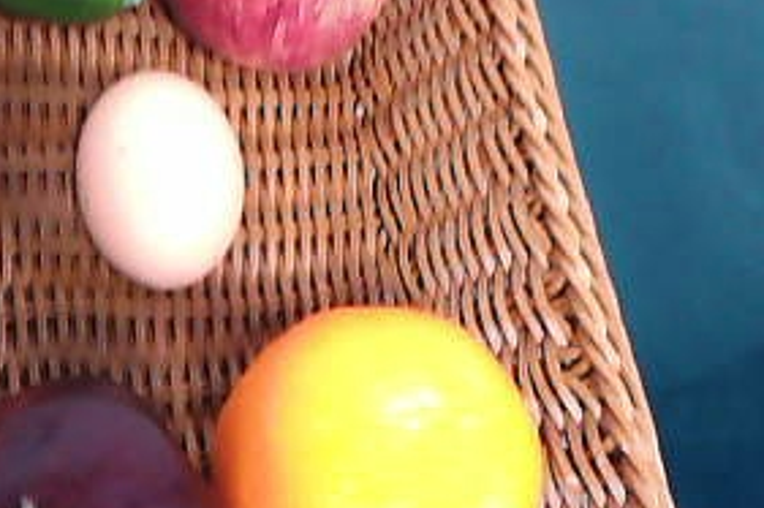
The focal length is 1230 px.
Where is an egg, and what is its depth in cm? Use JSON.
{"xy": [156, 153], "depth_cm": 30.9}
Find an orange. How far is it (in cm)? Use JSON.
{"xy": [373, 446], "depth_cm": 27.3}
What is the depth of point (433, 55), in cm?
36.0
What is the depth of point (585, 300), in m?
0.311
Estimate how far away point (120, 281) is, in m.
0.337
